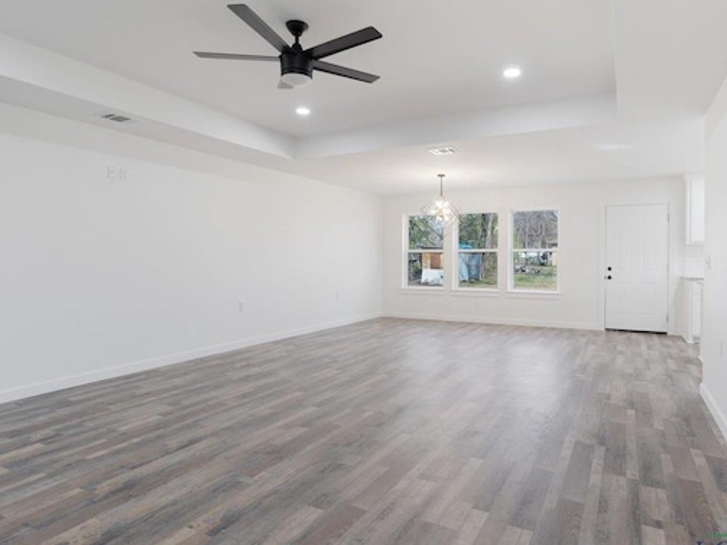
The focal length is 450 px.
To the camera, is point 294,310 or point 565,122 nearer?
point 565,122

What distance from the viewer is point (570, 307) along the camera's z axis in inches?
297

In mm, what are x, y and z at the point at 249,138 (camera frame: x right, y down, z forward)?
(-1315, -1574, 5355)

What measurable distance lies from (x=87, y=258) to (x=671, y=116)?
18.6 ft

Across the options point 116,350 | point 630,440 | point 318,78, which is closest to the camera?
point 630,440

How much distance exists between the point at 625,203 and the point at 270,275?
5.80 meters

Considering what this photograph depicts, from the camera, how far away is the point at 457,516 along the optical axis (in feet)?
6.66

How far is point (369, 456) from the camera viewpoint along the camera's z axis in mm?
2699

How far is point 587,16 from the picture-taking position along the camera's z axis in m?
2.79

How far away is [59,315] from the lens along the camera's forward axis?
4.40 metres

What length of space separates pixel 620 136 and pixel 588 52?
1622mm

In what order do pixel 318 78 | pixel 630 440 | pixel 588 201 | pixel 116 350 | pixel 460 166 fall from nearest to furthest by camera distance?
pixel 630 440
pixel 318 78
pixel 116 350
pixel 460 166
pixel 588 201

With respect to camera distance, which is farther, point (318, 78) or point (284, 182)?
point (284, 182)

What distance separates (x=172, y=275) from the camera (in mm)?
5350

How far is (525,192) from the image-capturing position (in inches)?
312

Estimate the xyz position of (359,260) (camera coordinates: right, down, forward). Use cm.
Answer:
(-6, -23, 869)

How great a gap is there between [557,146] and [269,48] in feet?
11.0

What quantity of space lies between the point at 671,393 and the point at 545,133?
2734 millimetres

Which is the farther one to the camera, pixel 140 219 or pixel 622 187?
pixel 622 187

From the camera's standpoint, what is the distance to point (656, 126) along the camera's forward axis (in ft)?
13.7

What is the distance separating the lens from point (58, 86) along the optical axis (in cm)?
373

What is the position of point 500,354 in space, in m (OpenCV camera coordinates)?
(1.70, 1.01, 5.39)

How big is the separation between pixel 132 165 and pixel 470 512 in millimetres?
4681
